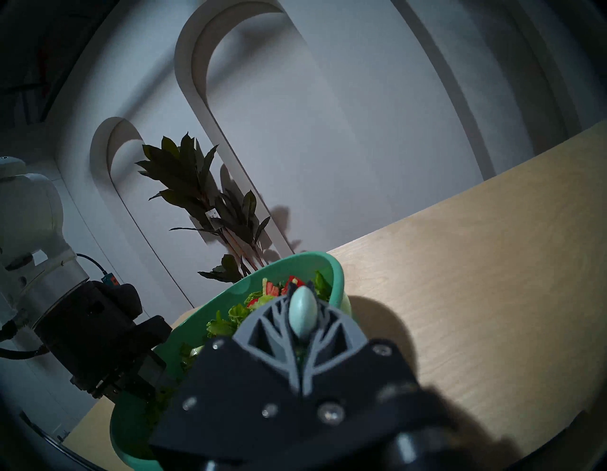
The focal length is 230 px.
Operator: How much greater is the camera distance to the spot at pixel [488, 65] than to the spot at pixel [498, 268]?
Robot: 33.8 in
Operator: Distance of the spot at pixel [224, 107] from the lens?
Robot: 59.9 in
Operator: depth from camera for the spot at pixel [286, 55]
Robot: 51.5 in
Operator: Is the spot at pixel [348, 76] or is the spot at pixel [238, 66] the farther one from the camera?
Robot: the spot at pixel [238, 66]
Operator: depth from camera for the spot at pixel [424, 158]
Robot: 46.2 in
Operator: How far would I have to move to get from the spot at pixel [286, 55] to the spot at pixel [224, 107] in a straight line?
Robot: 21.4 in
